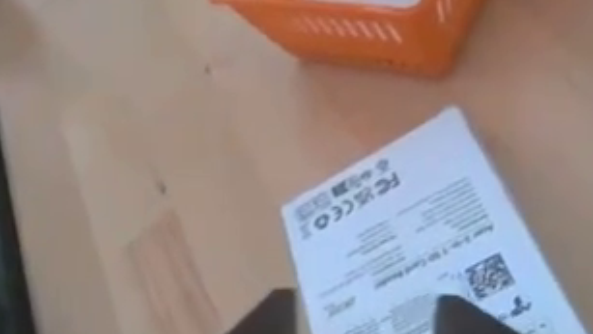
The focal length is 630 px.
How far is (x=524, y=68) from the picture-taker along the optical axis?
0.264 metres

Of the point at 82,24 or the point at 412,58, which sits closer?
the point at 412,58

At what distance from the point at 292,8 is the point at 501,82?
0.094 meters

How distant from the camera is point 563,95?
24.9 centimetres

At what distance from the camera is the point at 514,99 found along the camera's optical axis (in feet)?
0.847

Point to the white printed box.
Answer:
[435,286]

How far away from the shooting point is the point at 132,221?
322mm

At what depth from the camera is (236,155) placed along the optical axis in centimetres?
31.3

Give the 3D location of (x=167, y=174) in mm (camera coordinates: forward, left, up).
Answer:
(329, 66, -4)

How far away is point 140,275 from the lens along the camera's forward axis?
30.0 cm

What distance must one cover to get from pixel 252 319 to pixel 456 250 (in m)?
0.133

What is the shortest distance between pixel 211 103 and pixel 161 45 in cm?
7.2

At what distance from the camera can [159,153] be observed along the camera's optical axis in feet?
1.114

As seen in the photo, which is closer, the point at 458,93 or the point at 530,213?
the point at 530,213

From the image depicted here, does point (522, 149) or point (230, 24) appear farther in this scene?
point (230, 24)

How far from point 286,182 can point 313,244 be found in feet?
0.177

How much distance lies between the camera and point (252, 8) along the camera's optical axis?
0.943 feet

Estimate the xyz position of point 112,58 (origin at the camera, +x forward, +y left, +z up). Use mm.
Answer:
(407, 114, 67)
